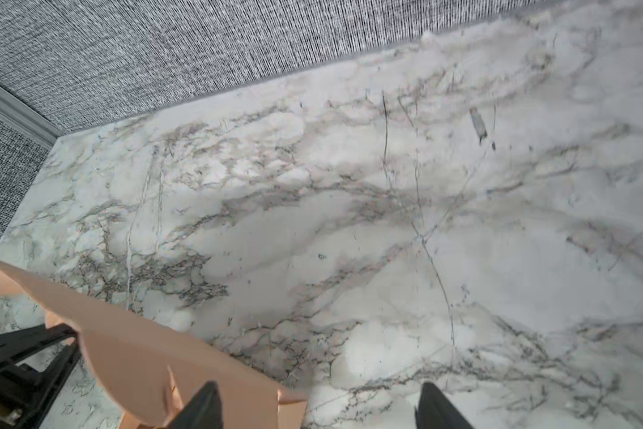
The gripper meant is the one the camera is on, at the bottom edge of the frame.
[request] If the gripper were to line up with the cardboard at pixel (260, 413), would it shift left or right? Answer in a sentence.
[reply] Measured against the claw, the cardboard at pixel (260, 413) lies left.
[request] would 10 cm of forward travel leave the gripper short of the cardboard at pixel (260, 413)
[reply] No
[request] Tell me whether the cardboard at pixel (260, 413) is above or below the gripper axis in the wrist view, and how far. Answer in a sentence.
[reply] Aligning the fingers with the cardboard at pixel (260, 413), as seen in the wrist camera, takes a vertical move of 10.2 cm down.
